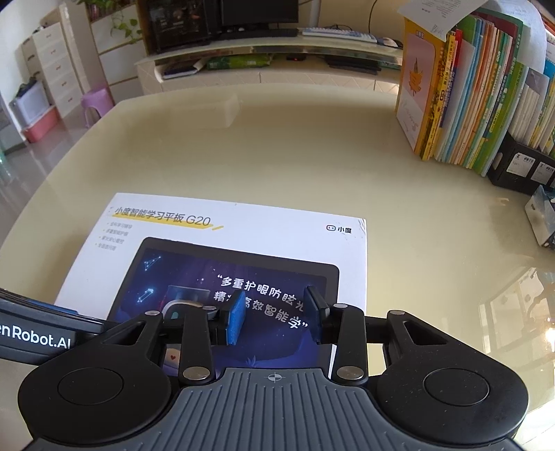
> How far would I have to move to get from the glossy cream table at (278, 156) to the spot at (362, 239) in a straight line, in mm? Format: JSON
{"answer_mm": 225}
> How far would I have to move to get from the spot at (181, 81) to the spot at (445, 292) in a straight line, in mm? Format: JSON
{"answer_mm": 1416}
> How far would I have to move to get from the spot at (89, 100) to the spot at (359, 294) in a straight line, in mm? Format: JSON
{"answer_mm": 1997}
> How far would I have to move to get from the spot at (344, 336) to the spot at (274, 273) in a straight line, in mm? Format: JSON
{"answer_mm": 101}
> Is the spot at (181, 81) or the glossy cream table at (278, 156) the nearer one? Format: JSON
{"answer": "glossy cream table at (278, 156)"}
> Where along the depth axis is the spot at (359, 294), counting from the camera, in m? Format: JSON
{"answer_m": 0.162}
